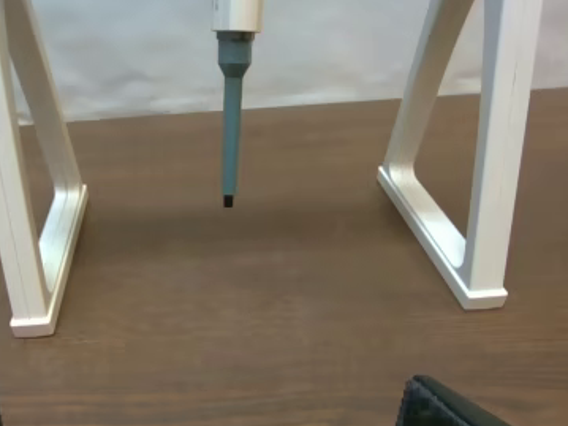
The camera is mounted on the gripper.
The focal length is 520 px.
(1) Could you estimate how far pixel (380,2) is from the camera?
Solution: 0.578 metres
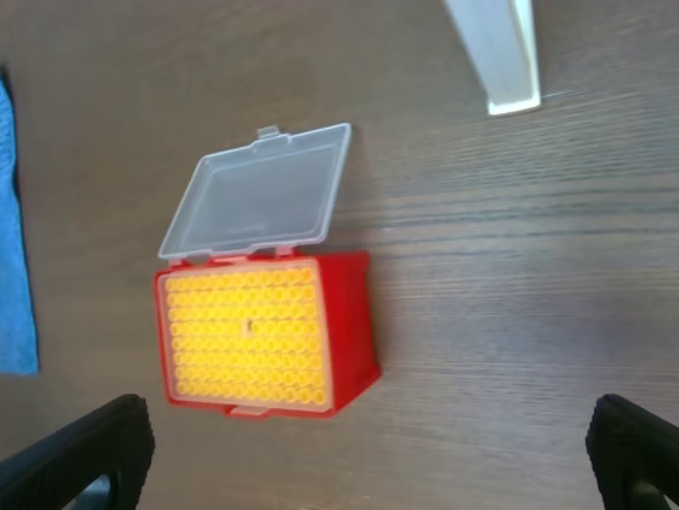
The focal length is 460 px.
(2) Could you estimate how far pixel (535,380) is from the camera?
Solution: 0.242 metres
